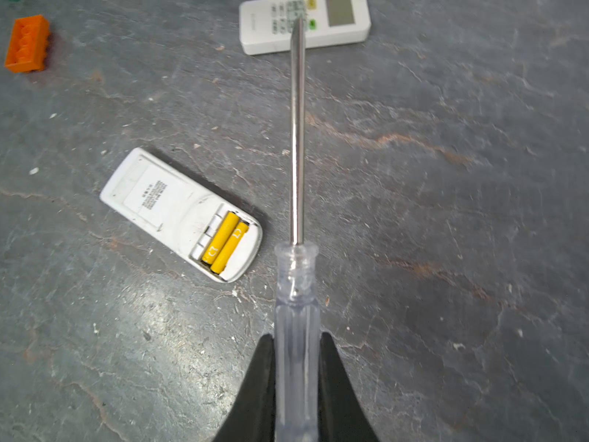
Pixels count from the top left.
[request] How far back from the lens is pixel <281, 141>? Report lengths in inches. Number only.
[reply] 9.3
[request] Could you check if pixel <67, 326> is closer to the camera than 3 inches?
[reply] Nope
[request] What depth would a depth sensor at the camera report for pixel <461, 293>? Report lengths in inches. Number only.
[reply] 7.7
[request] In this image, is pixel <475, 182> over 5 inches away from the camera?
[reply] Yep
